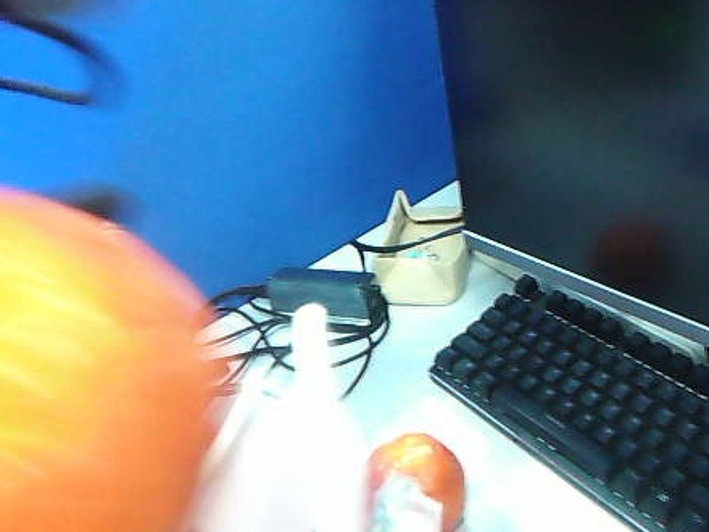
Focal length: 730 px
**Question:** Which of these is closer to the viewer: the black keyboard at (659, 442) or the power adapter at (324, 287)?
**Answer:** black keyboard

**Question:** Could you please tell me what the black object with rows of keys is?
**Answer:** A computer keyboard

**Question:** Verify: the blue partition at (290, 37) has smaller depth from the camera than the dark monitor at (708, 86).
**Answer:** No.

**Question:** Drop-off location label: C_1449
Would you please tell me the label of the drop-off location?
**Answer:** The drop-off location label is C_1449.

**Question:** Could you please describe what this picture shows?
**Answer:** A white desk against a blue partition holds a keyboard, a dark screen, a black box with tangled cables, a beige container and a shiny orange-red round object, with a large blurry orange object close to the camera.

